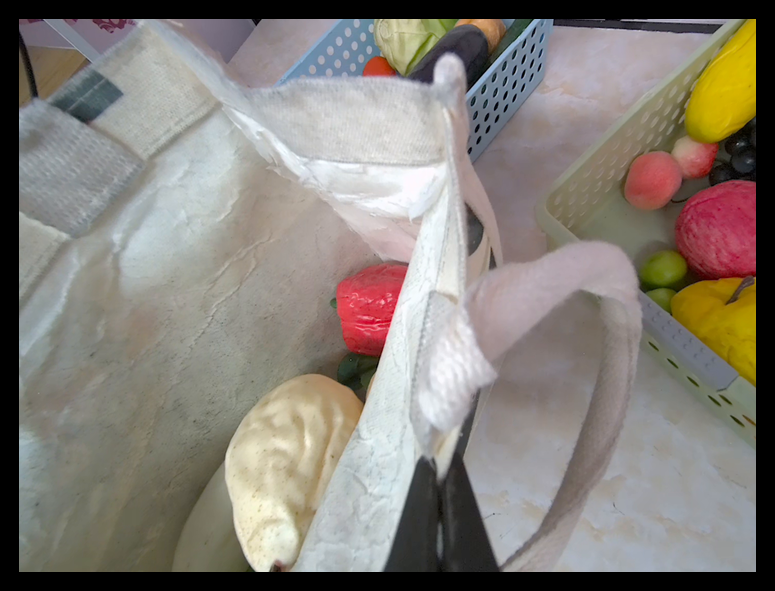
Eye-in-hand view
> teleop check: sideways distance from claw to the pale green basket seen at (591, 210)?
right by 13 cm
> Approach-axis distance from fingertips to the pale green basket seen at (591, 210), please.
23 cm
